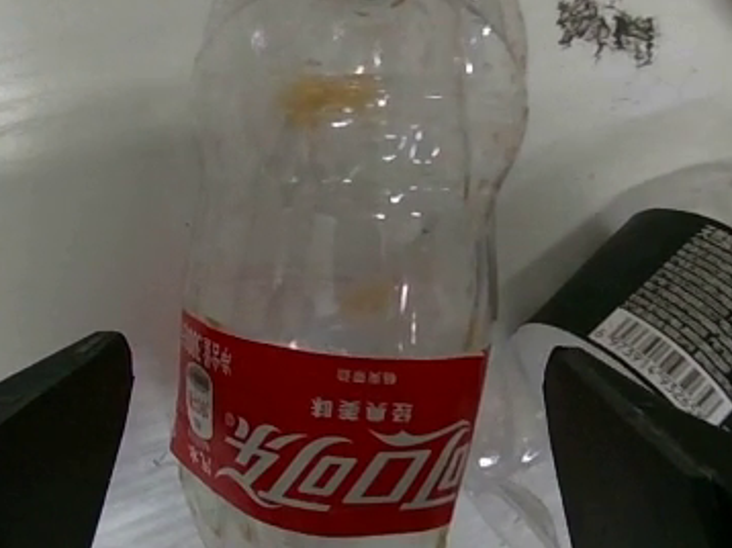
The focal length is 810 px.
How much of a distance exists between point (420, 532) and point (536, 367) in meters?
0.062

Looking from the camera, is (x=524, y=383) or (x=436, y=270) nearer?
(x=436, y=270)

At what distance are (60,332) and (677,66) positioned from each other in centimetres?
16.1

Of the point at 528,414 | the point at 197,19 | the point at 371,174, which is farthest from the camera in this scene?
the point at 528,414

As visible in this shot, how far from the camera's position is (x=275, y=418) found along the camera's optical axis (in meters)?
0.130

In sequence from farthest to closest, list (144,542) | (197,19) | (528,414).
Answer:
1. (528,414)
2. (144,542)
3. (197,19)

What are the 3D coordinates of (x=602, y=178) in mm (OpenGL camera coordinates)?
(60, 24, -203)

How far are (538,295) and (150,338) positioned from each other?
96 millimetres

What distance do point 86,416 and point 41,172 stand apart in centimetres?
5.6

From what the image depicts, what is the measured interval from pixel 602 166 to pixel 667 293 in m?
0.048

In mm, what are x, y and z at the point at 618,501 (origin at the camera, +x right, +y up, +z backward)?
(34, -31, -107)

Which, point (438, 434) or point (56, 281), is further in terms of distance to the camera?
point (56, 281)

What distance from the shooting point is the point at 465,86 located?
0.128 meters

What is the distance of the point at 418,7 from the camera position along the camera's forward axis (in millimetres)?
126

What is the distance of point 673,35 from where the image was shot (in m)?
0.201

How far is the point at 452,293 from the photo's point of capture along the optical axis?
0.133 metres

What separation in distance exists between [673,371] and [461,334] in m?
0.050

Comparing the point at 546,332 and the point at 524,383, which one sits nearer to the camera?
the point at 546,332

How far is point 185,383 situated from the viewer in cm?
14.7

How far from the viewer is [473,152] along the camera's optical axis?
0.132 m

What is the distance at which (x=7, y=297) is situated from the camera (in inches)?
6.41

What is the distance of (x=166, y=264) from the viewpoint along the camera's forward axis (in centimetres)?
17.2

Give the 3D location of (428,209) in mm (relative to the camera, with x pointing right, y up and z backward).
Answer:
(10, 10, -130)
